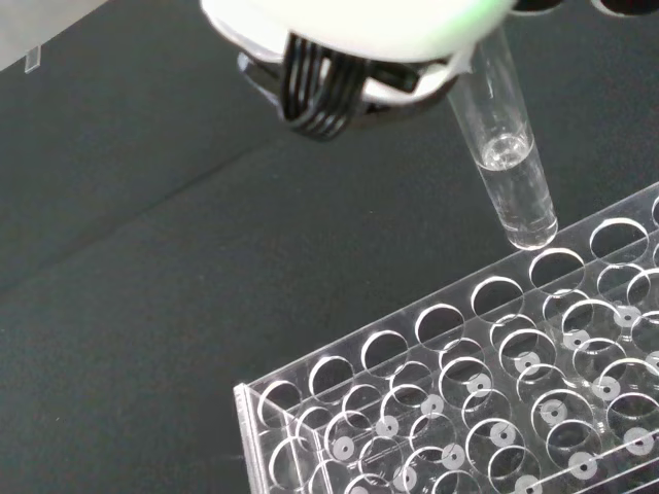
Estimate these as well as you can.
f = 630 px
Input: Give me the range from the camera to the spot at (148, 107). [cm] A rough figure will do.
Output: 53
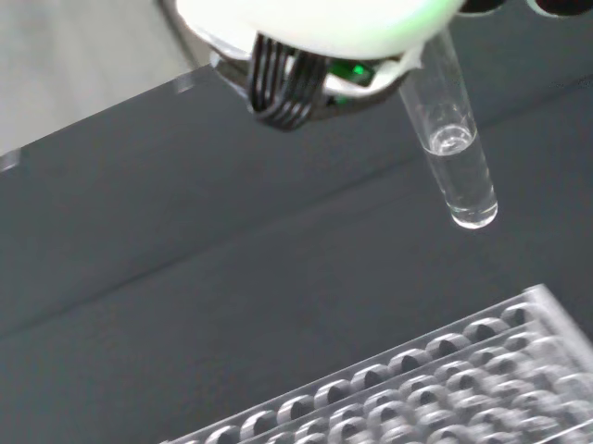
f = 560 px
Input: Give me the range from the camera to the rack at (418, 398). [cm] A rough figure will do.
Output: 38
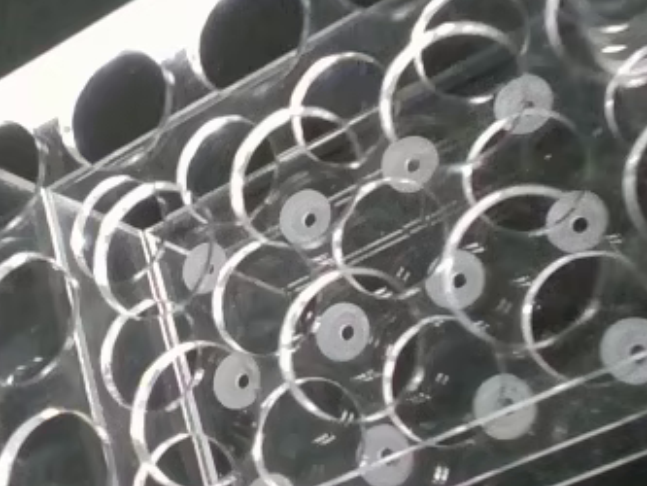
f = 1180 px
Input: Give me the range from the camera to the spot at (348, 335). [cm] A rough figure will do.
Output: 23
